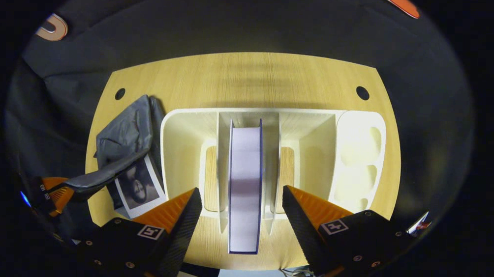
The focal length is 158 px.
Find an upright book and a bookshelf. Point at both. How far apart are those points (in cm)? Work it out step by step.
Upright book: at (244, 184), depth ~ 12.4 cm
Bookshelf: at (180, 144), depth ~ 28.5 cm
Gap across the image ~ 11.2 cm
Depth gap = 28.5 - 12.4 = 16.1 cm
Distance = sqrt(gap across the image**2 + depth gap**2) = sqrt(11.2**2 + 16.1**2) = 19.6 cm
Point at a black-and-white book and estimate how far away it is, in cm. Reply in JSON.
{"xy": [139, 186], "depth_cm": 33.2}
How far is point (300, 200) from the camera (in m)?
0.106
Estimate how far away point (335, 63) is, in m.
0.432
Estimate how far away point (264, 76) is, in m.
0.445
